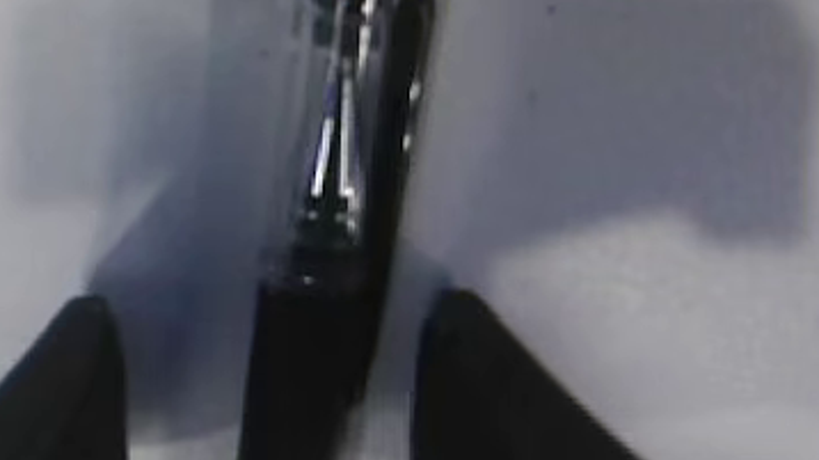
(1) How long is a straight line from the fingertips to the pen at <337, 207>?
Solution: 2.0 cm
